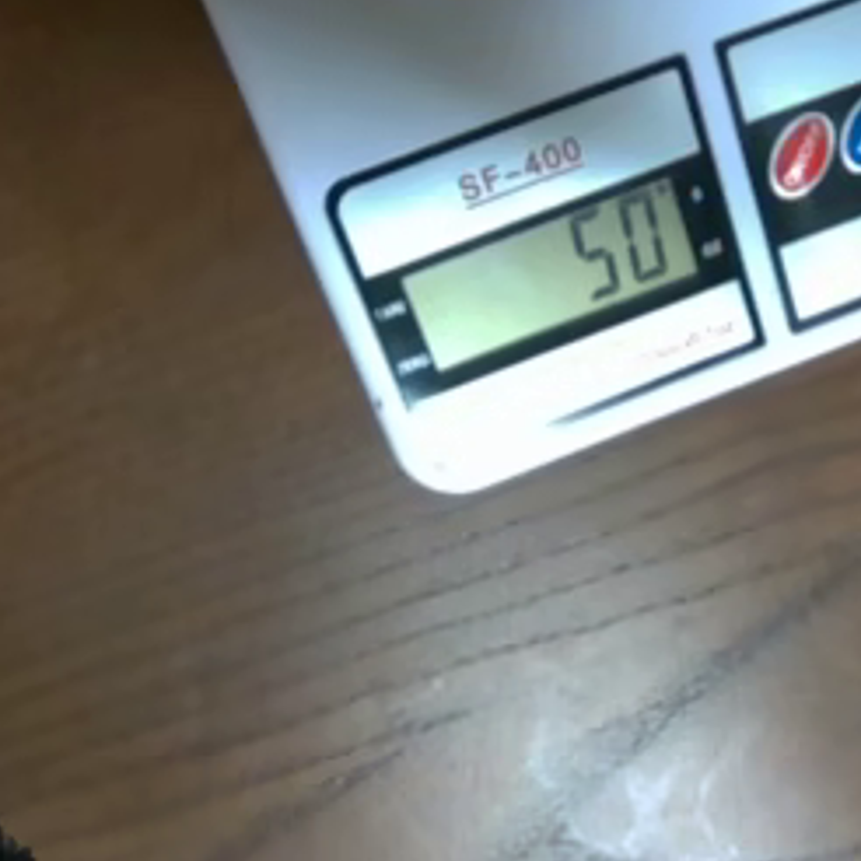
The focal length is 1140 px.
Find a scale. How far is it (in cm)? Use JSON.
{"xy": [656, 169], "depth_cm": 20.4}
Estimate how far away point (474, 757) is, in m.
0.24
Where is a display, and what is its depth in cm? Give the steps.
Pixel: (579, 264)
Endpoints: (417, 323), (683, 225)
Size in the image = √((683 − 417)² + (323 − 225)²) = 283 px
Physical size ≈ 5.2 cm
Distance from the camera = focal length × physical size / size in the image = 1140 × 5.2 / 283 = 20.9 cm
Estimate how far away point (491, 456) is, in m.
0.21
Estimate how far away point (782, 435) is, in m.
0.24
